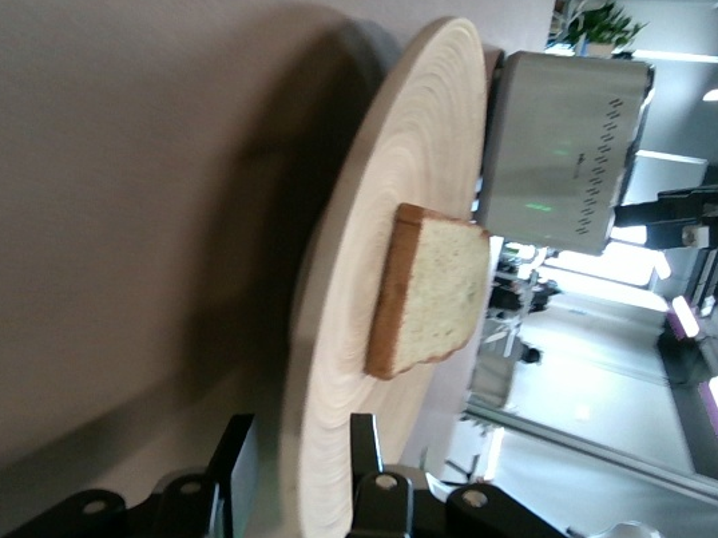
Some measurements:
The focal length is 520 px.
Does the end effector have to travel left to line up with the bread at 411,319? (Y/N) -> N
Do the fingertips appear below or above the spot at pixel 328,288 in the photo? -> below
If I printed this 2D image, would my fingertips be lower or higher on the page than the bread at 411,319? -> lower
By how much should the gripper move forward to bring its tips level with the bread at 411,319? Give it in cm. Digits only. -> 16.4
